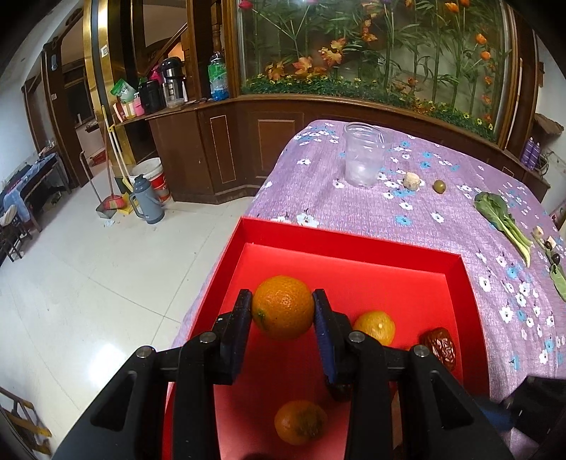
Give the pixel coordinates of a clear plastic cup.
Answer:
(364,156)

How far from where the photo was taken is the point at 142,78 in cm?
113.7

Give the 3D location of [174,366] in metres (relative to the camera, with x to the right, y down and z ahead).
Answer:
(-0.041, 0.048, 0.064)

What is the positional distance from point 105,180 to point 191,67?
2.008 m

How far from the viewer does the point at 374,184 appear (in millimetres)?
321

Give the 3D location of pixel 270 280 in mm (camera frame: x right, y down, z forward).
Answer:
(-7, 22, 114)

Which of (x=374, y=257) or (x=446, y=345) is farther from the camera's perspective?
(x=374, y=257)

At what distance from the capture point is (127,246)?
1.280m

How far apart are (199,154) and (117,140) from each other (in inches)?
35.44

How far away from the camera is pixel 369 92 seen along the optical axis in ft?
3.202

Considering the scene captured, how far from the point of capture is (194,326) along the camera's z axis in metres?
0.125

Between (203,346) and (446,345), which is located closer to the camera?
(203,346)

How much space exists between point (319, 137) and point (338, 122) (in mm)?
161

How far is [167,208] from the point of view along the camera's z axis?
5.091 feet

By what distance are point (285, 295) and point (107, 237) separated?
1.888 m

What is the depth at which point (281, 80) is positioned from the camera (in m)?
1.023

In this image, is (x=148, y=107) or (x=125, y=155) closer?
(x=148, y=107)

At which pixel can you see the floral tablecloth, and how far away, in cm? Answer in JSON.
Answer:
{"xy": [354, 209], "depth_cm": 27.9}

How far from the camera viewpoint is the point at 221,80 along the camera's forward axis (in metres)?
1.003
